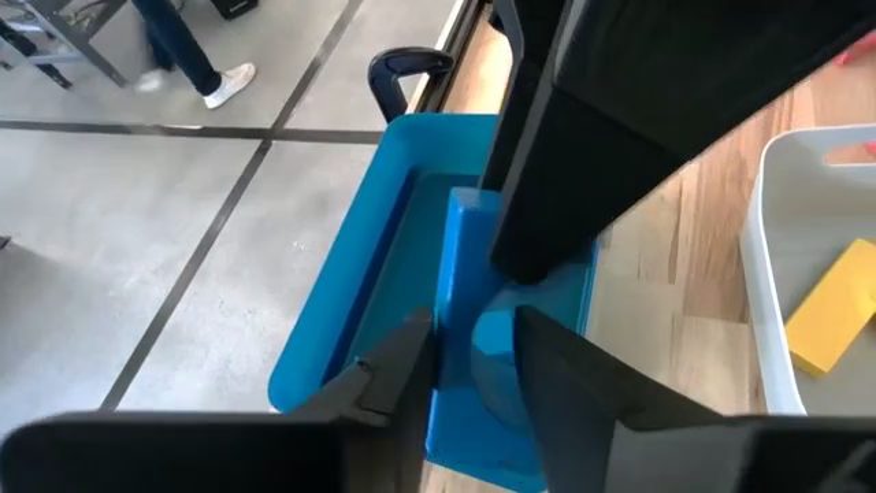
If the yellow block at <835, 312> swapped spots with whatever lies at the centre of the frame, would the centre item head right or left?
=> right
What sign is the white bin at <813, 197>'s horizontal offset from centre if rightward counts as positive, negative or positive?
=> positive
